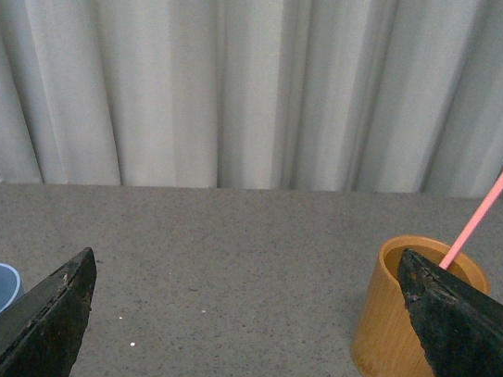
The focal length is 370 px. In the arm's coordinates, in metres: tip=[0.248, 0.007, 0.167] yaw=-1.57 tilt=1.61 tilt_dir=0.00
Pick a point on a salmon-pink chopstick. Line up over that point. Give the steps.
Salmon-pink chopstick: pixel (475, 222)
Where the gripper would land: below the image
Error right in the image ≈ 0.200 m
Error up in the image ≈ 0.162 m
Image right, in the arm's axes = (cos(yaw), sin(yaw)) = (cos(-1.57), sin(-1.57)) = (0.001, -1.000)
Image up, in the arm's axes = (-sin(yaw), cos(yaw)) = (1.000, 0.001)
Move = error right × image right + error up × image up = 0.200 × (0.001, -1.000) + 0.162 × (1.000, 0.001) = (0.162, -0.200) m
Target = tip + move = (0.248, 0.007) + (0.162, -0.200) = (0.410, -0.193) m
Length of the move = √(0.162² + (-0.200)²) = 0.257 m
Lined up to begin with (within 0.02 m)? 0.257 ≥ 0.02, so no
